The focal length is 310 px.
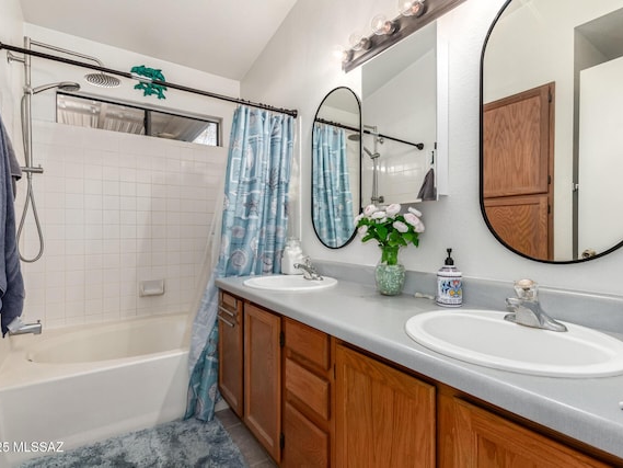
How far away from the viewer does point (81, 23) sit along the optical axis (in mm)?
2268

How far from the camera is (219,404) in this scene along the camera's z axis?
2.01m

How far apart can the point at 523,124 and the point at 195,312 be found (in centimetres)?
198

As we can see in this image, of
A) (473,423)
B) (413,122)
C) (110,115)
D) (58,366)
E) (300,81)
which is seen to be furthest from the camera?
(110,115)

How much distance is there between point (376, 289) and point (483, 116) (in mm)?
831

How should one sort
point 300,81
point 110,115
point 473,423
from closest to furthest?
point 473,423, point 300,81, point 110,115

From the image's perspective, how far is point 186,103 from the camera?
277 cm

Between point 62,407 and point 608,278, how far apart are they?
7.70 feet

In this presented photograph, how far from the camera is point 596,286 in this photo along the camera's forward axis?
859 millimetres

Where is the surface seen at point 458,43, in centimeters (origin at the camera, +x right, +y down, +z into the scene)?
(57, -74, 119)

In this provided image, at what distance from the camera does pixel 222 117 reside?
9.71 ft

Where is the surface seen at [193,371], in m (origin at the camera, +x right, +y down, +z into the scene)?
(-0.72, 0.83, 1.93)

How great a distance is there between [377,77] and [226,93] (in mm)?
1969

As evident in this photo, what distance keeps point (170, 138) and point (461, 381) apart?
2.92 m

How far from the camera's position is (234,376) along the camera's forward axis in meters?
1.71

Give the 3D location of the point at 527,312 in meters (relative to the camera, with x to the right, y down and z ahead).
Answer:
(0.59, 0.22, 0.84)

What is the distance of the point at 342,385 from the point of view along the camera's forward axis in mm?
971

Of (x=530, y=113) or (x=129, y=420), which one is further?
(x=129, y=420)

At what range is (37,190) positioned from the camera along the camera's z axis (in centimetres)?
226

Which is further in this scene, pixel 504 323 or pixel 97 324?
pixel 97 324

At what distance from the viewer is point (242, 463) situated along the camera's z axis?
1.53 metres

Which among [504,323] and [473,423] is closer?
[473,423]

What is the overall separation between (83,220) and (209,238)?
109 centimetres
